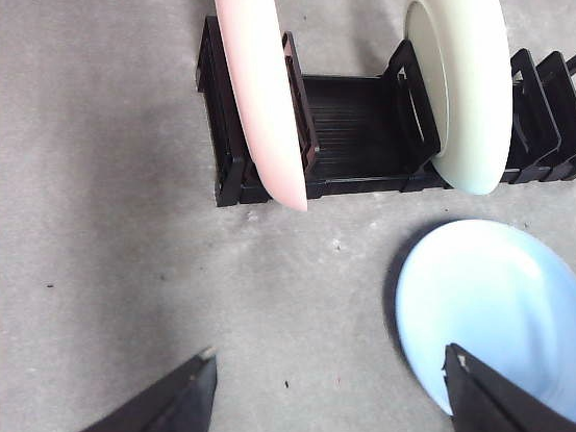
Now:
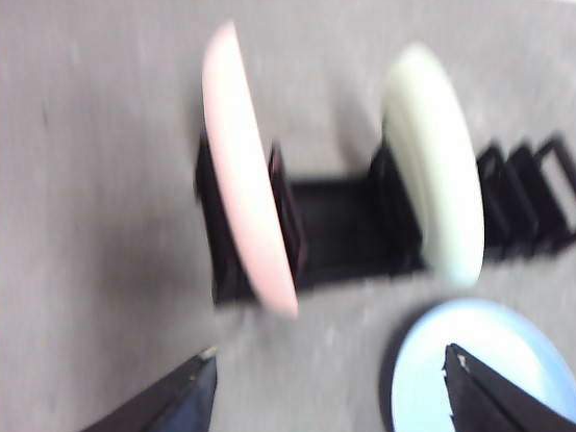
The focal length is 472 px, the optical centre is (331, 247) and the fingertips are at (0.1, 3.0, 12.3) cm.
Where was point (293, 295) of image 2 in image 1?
[304, 202]
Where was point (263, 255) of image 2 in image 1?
[277, 161]
